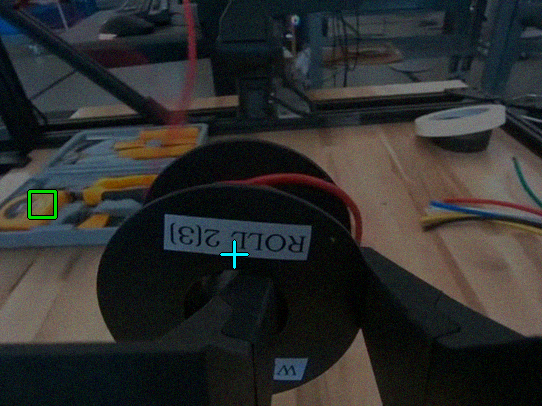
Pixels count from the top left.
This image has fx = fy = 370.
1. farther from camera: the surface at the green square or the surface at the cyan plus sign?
surface at the green square
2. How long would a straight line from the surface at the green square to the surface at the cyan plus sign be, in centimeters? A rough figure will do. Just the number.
40
